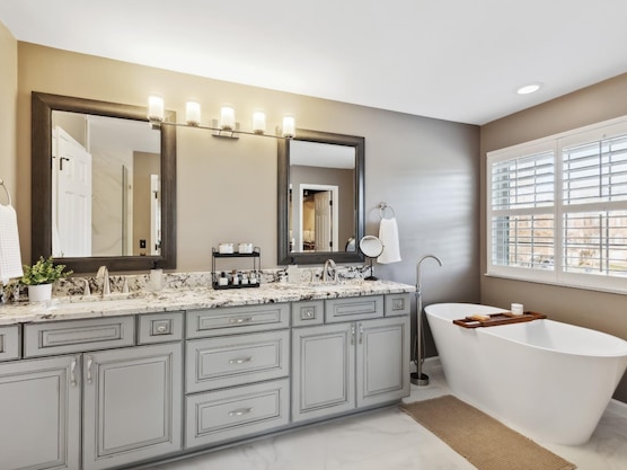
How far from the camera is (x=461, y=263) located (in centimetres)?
352

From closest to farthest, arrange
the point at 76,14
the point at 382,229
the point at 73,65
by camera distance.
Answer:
the point at 76,14 → the point at 73,65 → the point at 382,229

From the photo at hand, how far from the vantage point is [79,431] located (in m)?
1.73

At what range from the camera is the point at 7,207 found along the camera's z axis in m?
1.84

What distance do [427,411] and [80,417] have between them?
2212mm

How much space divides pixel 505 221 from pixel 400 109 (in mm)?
1488

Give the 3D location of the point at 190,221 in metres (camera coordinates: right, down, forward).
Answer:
(-0.88, -0.10, 2.45)

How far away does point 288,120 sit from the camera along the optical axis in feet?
8.58

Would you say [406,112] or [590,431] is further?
[406,112]

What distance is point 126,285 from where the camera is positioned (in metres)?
2.26

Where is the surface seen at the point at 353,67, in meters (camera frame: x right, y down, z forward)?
(0.27, -1.15, 2.37)

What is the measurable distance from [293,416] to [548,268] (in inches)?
95.6

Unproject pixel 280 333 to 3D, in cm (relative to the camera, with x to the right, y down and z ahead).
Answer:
(-21, 62, 218)

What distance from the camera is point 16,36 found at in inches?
79.0

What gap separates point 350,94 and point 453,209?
157cm

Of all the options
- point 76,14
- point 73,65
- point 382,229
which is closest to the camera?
point 76,14

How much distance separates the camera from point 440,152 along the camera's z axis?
3404 mm

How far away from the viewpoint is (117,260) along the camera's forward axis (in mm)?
2248

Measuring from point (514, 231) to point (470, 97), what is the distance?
1.31m

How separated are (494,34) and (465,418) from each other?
2499 mm

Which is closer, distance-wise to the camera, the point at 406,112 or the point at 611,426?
the point at 611,426

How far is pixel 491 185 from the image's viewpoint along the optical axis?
11.5 ft

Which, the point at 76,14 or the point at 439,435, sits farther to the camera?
the point at 439,435
